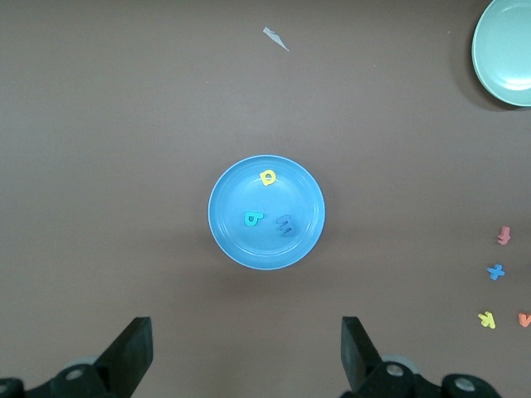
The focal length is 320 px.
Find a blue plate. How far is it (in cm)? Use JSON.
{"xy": [266, 205], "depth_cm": 56.3}
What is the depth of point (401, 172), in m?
0.570
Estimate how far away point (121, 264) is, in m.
0.572
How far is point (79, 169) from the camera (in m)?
0.552
